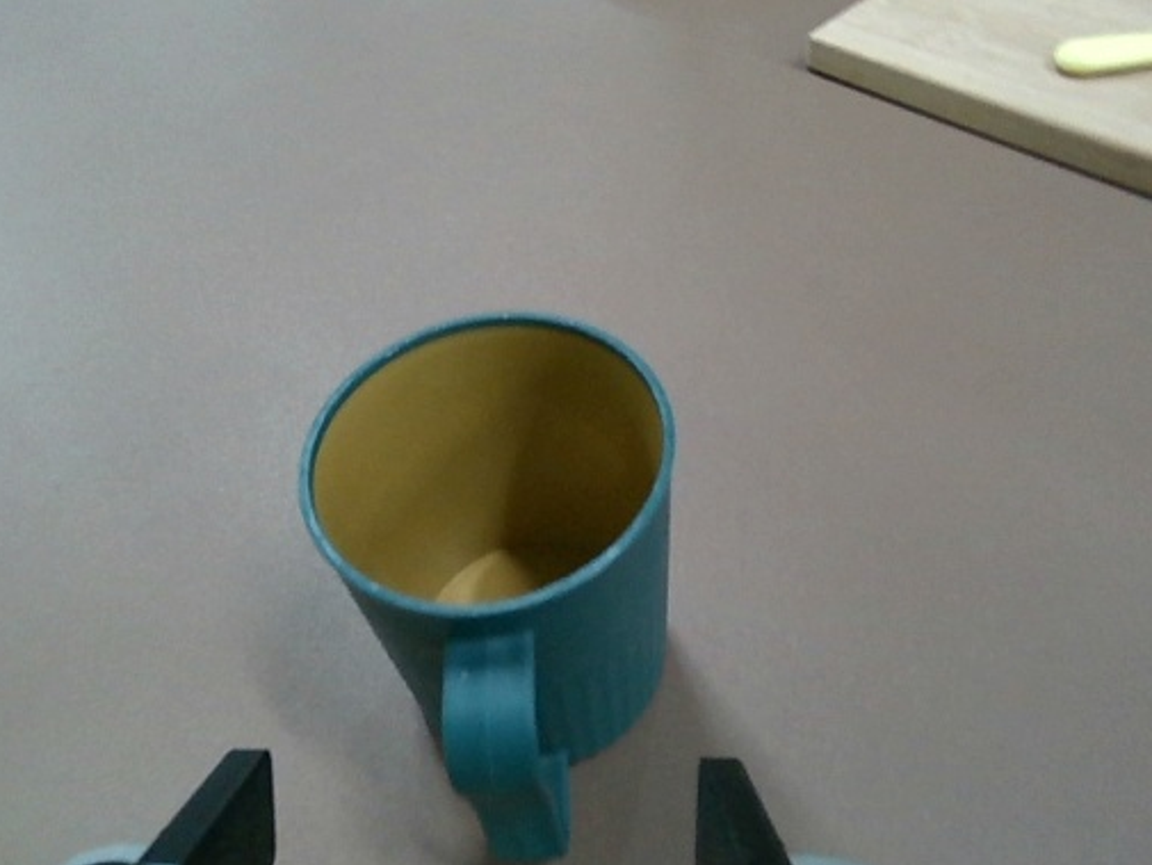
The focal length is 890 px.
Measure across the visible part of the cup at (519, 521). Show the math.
Physical span ≈ 11.4 cm
Edge pixels: (415, 336), (633, 721)
Span in the image = √((633 - 415)² + (721 - 336)²) = 442 px
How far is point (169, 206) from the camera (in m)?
0.438
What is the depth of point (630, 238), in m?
0.379
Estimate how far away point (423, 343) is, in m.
0.211
